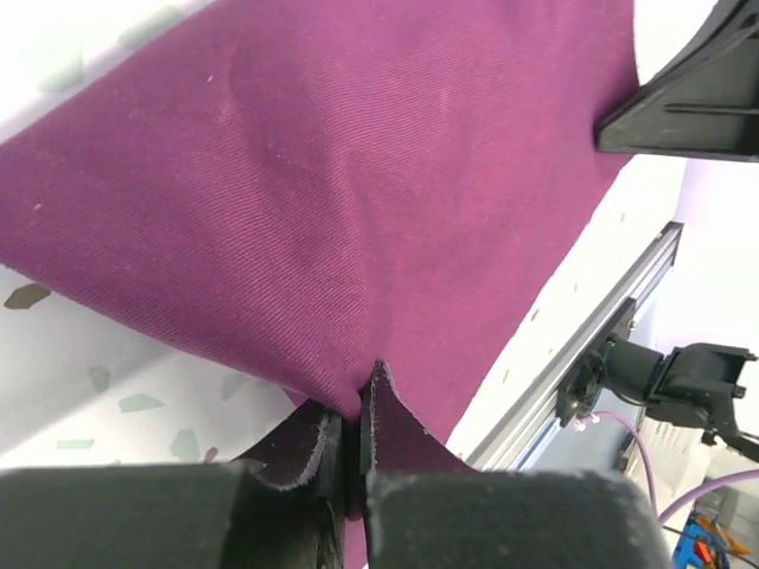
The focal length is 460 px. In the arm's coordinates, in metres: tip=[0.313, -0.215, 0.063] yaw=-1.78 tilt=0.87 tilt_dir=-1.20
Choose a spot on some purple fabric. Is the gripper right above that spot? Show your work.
Purple fabric: pixel (310, 190)
Where the gripper would land: (334, 348)
Offset right in the image ≈ -0.011 m
Offset up in the image ≈ 0.056 m
Image right, in the arm's axes = (cos(yaw), sin(yaw)) = (cos(-1.78), sin(-1.78)) = (-0.208, -0.978)
Image up, in the arm's axes = (-sin(yaw), cos(yaw)) = (0.978, -0.208)
Move = offset right * image right + offset up * image up = -0.011 * (-0.208, -0.978) + 0.056 * (0.978, -0.208) = (0.057, -0.001) m
Target = tip + move = (0.313, -0.215) + (0.057, -0.001) = (0.370, -0.216) m
Length of the move = sqrt(0.057^2 + (-0.001)^2) = 0.057 m
Lined up (within 0.02 m)? 0.057 >= 0.02, so no
